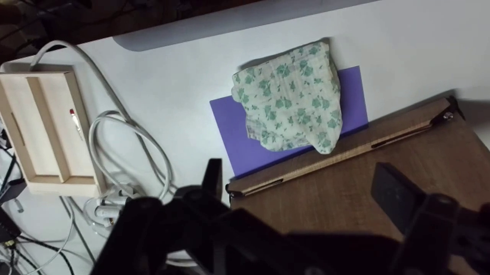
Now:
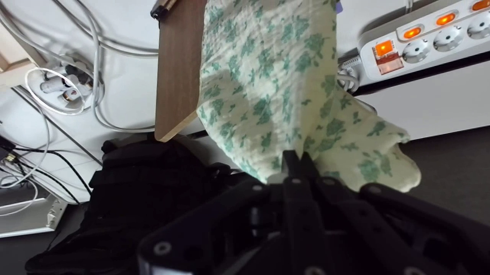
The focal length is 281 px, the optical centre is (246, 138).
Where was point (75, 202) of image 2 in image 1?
out of view
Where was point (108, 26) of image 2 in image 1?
[179, 177]
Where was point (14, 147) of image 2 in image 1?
[19, 234]
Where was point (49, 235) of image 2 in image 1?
out of view
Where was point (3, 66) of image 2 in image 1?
[65, 177]
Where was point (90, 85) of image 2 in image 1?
hidden
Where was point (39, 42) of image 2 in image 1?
[109, 169]
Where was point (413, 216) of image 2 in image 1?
on the gripper
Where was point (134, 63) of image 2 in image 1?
hidden
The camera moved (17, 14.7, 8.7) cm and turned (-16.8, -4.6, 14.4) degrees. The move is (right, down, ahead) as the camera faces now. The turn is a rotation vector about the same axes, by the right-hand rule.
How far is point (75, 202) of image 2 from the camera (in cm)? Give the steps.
Match in image 1: out of view, so can't triangulate
Estimated depth: about 105.6 cm
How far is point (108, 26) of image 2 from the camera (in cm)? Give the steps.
Match in image 1: (179, 177)
Lens distortion: small
Without the rotation = (179, 177) rotated by (16.8, 4.6, -14.4) degrees = (204, 107)
Shift in x = 204 - 108 = 96 px
Pixels from centre = 204 - 246 = -42 px
Depth = (focal length * move right - pixels from centre * move ahead) / shift = (281 * 17 - (-42) * 8.7) / 96 = (4777 - (-365.4)) / 96 = 5142.4 / 96 = 53.6 cm
